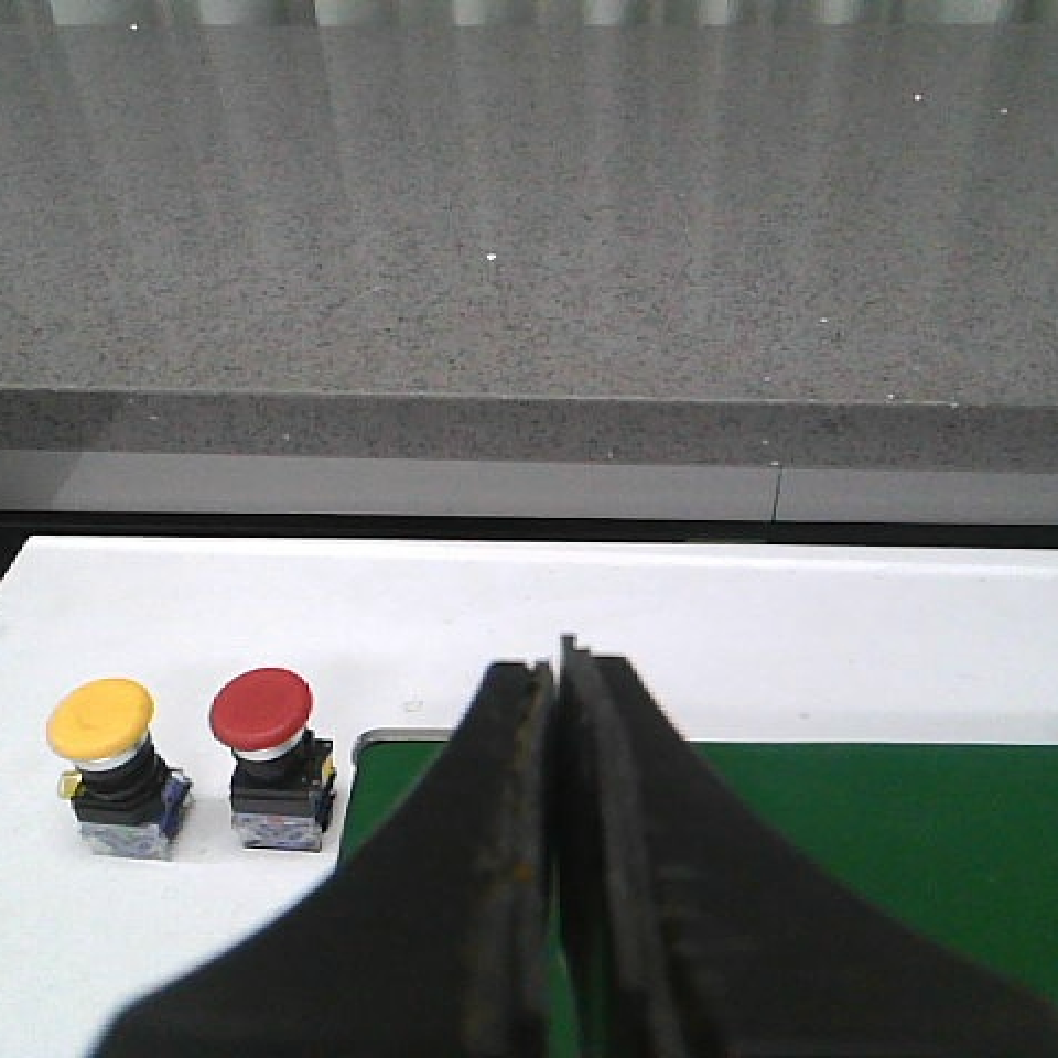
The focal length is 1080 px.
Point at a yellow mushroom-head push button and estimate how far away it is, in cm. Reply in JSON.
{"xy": [131, 799], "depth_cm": 42.9}
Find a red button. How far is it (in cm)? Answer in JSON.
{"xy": [263, 706], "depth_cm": 41.6}
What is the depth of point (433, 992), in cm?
6.0
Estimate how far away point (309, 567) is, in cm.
58.3
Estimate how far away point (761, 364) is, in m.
0.56
